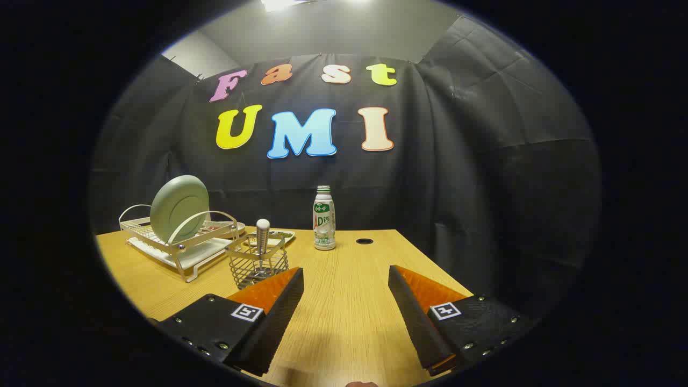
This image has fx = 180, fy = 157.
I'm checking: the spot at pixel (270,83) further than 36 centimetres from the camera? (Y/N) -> Y
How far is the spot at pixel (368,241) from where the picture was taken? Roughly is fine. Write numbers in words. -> fifty-six centimetres
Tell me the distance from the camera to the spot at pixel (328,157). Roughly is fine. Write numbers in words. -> eighty-one centimetres
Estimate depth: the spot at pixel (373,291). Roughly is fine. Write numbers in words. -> twenty-five centimetres
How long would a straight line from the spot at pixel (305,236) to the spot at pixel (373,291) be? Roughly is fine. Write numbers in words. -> forty-one centimetres
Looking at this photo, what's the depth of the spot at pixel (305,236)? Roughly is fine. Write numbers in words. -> sixty-one centimetres
